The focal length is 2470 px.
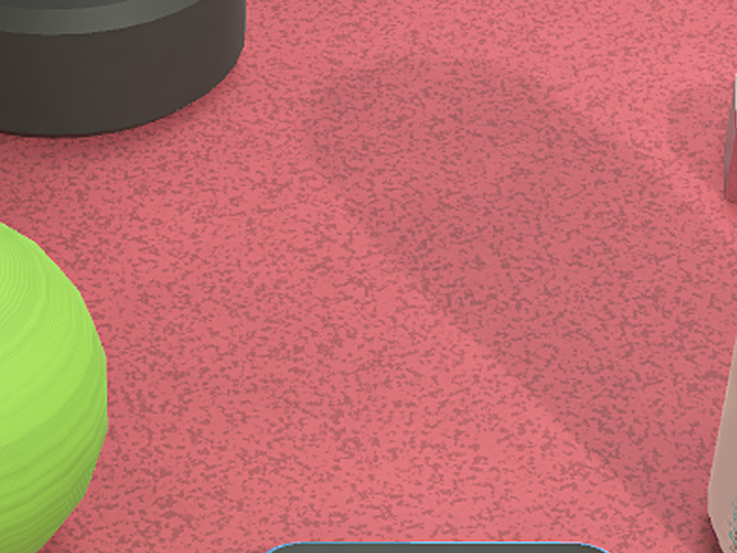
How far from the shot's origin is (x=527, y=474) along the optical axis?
49.2 cm

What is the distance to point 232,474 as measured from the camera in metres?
0.49

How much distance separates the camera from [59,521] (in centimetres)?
44.3

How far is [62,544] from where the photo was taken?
1.543 feet

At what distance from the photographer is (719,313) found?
0.54 meters

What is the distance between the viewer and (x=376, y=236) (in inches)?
21.72
